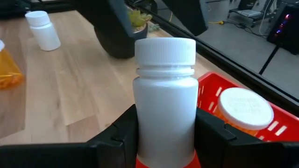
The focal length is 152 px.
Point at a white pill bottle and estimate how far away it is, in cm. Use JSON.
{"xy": [166, 97], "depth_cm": 7.4}
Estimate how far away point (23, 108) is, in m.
0.208
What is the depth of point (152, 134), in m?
0.080
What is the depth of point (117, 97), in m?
0.228
